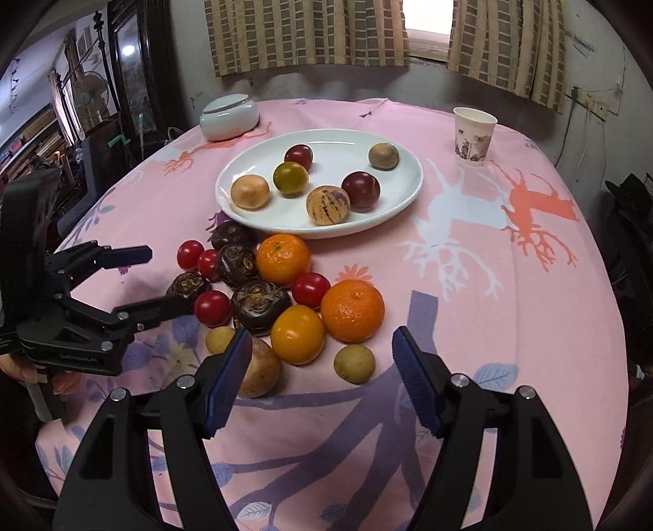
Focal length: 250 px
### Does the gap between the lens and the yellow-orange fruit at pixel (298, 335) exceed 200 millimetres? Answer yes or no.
No

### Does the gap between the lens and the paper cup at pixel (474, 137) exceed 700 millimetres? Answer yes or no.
No

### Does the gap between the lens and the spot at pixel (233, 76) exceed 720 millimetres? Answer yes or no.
Yes

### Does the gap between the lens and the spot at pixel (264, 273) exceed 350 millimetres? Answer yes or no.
No

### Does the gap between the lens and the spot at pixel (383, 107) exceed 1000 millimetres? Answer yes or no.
No

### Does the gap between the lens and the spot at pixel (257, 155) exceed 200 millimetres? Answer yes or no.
Yes

